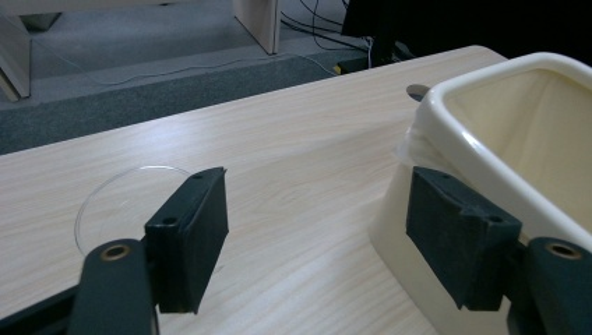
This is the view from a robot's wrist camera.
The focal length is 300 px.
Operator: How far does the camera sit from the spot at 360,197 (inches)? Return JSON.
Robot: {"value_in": 12.3}
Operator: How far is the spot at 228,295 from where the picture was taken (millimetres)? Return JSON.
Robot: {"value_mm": 235}
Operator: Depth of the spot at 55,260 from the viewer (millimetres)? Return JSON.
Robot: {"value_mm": 238}
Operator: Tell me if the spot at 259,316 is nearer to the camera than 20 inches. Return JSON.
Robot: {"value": true}
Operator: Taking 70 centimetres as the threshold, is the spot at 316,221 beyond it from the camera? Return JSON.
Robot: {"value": false}
